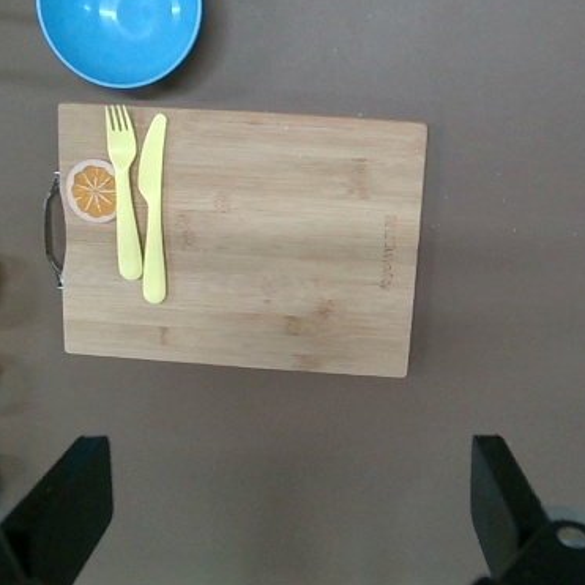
- What's the depth to the bamboo cutting board @ (292, 212)?
Options: 42in | 21in
- 21in
- How wide should I open the fingers to get around the orange @ (93, 178)?
Options: 3in | 2in
- 2in
